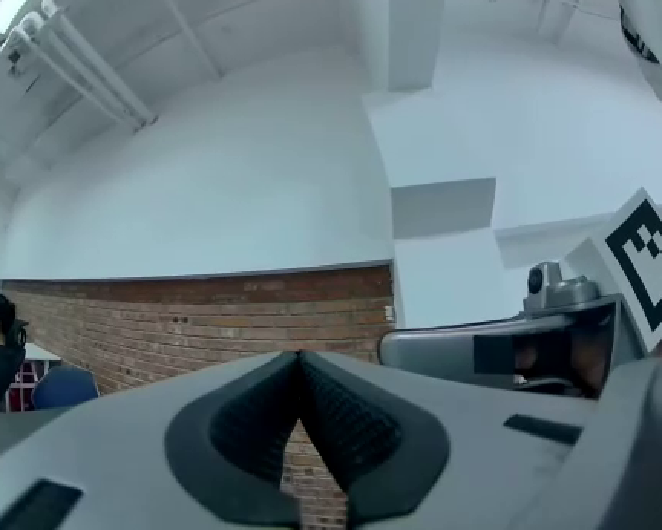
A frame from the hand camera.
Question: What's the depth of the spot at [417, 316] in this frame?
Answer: Roughly 0.884 meters.

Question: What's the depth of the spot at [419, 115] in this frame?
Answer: Roughly 0.892 meters.

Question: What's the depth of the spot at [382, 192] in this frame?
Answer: Roughly 1.071 meters.

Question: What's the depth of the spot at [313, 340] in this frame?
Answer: Roughly 1.093 meters.

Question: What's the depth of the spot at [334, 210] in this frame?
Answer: Roughly 1.073 meters.

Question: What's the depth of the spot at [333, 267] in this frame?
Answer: Roughly 1.052 meters.

